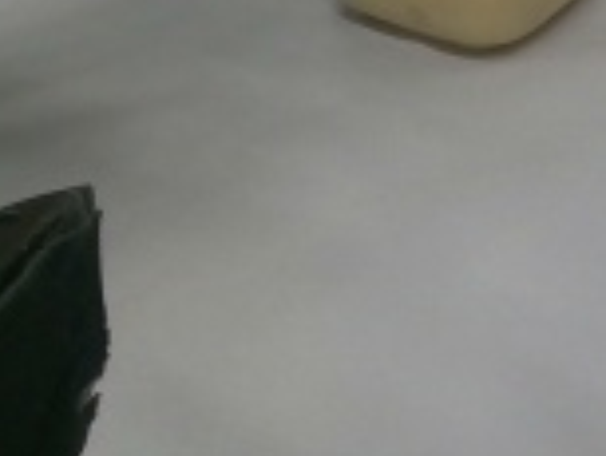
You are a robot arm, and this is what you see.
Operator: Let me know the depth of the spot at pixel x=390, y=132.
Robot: 0.264 metres.
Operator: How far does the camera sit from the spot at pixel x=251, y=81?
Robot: 0.294 metres.
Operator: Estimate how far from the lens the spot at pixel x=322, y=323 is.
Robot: 0.208 metres.
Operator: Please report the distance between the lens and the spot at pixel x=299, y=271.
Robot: 0.223 metres.
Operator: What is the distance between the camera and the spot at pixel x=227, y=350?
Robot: 0.204 metres.
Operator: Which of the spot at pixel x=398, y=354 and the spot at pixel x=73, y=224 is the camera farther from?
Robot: The spot at pixel x=398, y=354.
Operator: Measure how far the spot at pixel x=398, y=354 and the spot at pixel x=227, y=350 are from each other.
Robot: 0.040 metres.
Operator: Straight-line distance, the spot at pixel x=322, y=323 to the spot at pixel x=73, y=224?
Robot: 0.123 metres.
